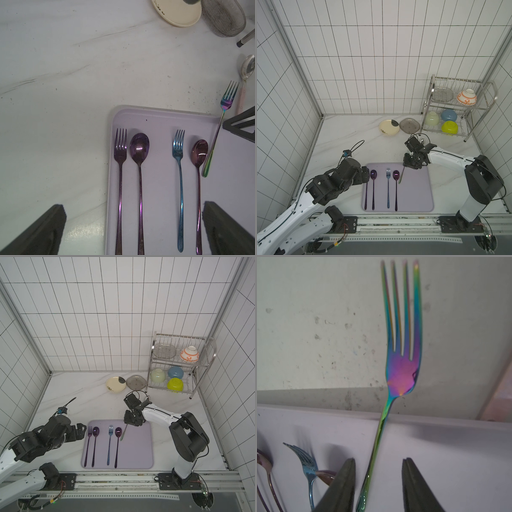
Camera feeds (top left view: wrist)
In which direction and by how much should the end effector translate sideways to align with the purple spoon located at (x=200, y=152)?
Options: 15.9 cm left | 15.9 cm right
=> 15.9 cm right
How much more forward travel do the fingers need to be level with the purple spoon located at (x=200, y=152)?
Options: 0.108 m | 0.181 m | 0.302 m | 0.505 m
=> 0.181 m
